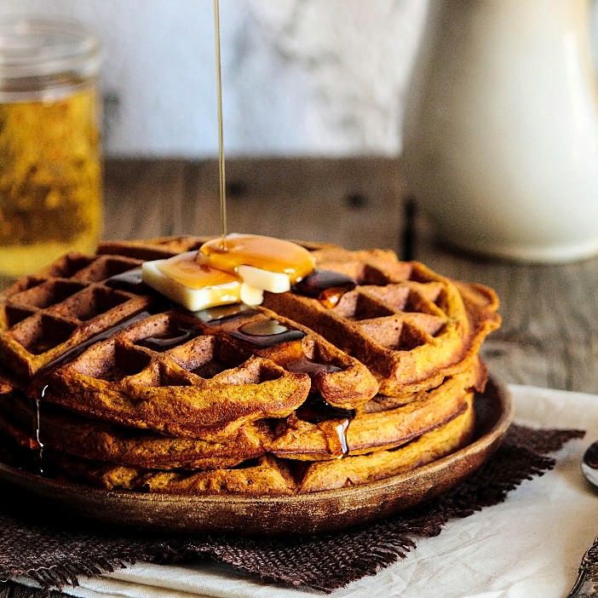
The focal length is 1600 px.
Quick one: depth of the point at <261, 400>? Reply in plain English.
The depth is 21.4 inches.
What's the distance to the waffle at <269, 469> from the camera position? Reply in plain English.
21.8 inches.
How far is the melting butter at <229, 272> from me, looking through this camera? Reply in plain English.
Depth: 23.6 inches.
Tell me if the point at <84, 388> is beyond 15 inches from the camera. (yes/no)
Yes
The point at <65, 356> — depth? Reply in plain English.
Roughly 22.5 inches.
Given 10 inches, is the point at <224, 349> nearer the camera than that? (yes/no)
No
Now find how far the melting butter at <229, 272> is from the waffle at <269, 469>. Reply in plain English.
That's roughly 3.3 inches.
